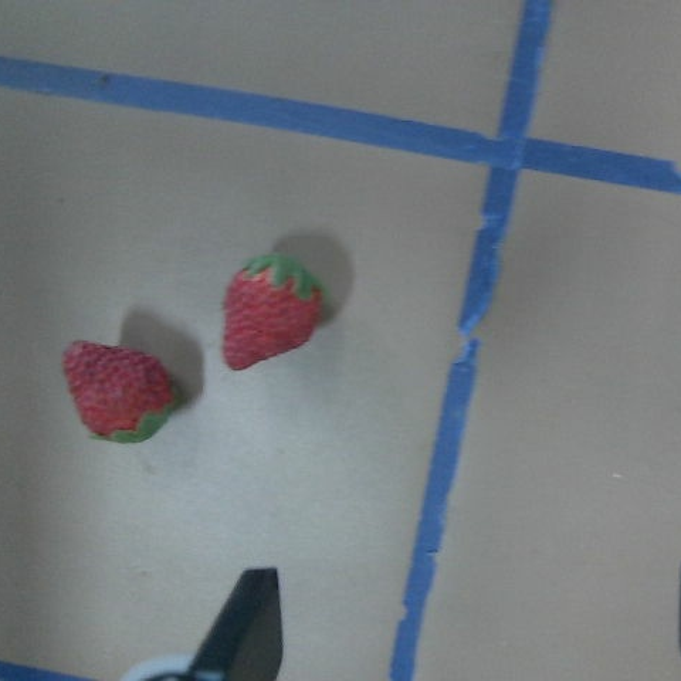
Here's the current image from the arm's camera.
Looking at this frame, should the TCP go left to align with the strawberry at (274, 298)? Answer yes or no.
yes

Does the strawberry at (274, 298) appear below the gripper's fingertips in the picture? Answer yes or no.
no

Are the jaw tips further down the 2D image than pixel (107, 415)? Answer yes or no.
yes

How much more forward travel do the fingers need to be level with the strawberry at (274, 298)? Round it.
5 centimeters

